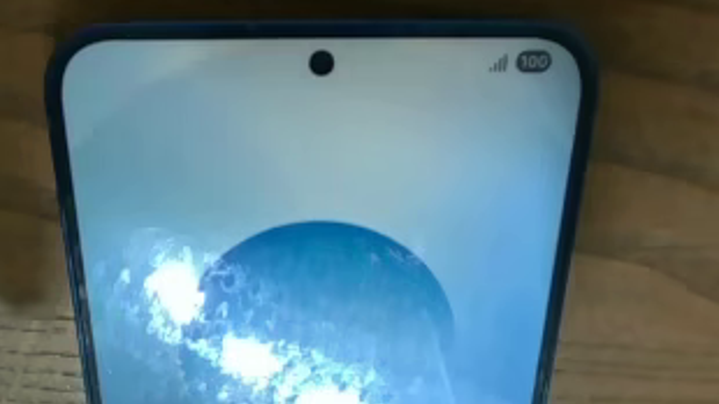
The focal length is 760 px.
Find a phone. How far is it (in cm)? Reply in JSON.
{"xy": [321, 168], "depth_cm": 10.7}
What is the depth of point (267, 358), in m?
0.12
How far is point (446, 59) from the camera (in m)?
0.10
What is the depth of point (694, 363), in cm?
13.1
